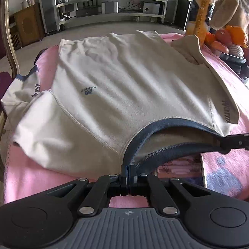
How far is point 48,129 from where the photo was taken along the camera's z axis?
22.7 cm

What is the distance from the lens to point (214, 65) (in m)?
0.404

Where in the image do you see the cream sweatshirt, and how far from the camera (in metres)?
[120,82], 0.300 metres

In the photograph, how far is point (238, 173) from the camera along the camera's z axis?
0.603ft

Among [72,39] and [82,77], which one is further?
[72,39]

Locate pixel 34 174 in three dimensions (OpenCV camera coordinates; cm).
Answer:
(-14.3, 7.6, 18.2)

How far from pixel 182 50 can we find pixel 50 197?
1.688 feet

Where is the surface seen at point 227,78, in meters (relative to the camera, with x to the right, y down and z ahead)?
(0.333, -0.159, 0.359)

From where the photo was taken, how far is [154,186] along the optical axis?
0.270ft

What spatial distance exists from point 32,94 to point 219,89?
0.450m

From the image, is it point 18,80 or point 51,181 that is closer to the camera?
point 51,181

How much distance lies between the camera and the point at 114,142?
0.702ft

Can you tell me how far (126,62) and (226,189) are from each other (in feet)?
1.182

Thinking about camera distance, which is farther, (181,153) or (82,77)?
(82,77)

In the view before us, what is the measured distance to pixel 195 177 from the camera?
0.185 metres

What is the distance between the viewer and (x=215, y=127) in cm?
22.5

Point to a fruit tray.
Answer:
[233,57]

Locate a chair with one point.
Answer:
(11, 47)

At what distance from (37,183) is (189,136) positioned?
0.810 ft

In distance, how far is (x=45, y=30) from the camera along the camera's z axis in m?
1.547
